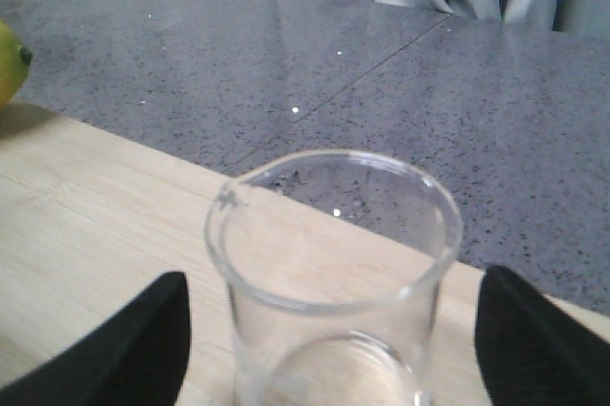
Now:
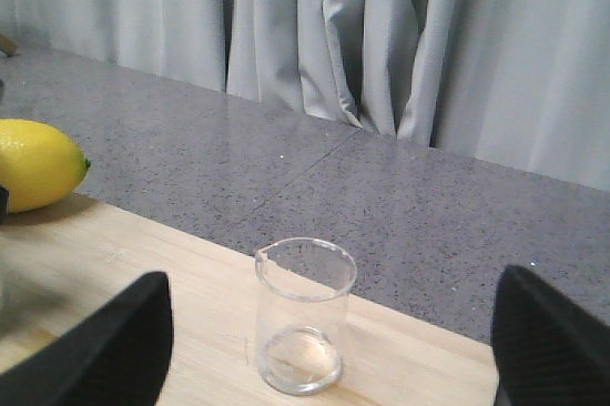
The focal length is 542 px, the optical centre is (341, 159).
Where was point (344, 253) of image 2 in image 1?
[428, 182]
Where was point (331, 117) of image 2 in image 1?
[409, 2]
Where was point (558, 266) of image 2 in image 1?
out of view
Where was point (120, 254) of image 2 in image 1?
[61, 192]
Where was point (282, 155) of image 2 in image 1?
[339, 52]
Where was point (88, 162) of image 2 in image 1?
[25, 54]
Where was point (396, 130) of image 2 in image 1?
[502, 12]
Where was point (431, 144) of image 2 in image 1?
[555, 28]
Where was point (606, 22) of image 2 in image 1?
out of view
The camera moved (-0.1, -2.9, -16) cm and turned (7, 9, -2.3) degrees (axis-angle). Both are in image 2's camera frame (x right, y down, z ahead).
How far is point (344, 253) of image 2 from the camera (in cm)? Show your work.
Match in image 1: (428, 182)
Lens distortion: small
With the camera's turn undone = (428, 182) rotated by (-7, -9, 2.3) degrees = (340, 250)
Disparity in x = 340 - 344 = -4 px, too small to triangulate
Depth ≈ 27.4 cm
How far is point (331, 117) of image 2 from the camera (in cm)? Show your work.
Match in image 1: (409, 2)
Lens distortion: small
With the camera's turn undone = (409, 2) rotated by (-7, -9, 2.3) degrees = (327, 74)
Disparity in y = 74 - 117 = -43 px
Pixels from centre = 74 - 159 = -85 px
Depth = (focal length · move down - pixels from centre · move ahead) / disparity = (542 · (-2.9) - (-85) · (-16)) / (-43) = (-1571.8 - 1360) / (-43) = -2931.8 / (-43) = 68.2 cm
